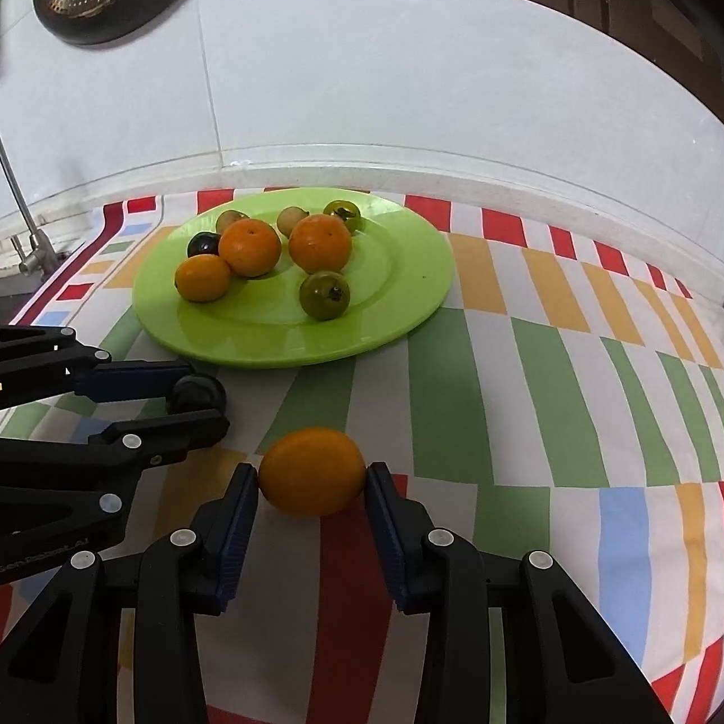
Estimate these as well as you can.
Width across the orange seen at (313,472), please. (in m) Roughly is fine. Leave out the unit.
0.04
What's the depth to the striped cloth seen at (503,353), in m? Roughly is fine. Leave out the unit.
0.18
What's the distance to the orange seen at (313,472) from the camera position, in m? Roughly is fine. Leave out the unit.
0.11
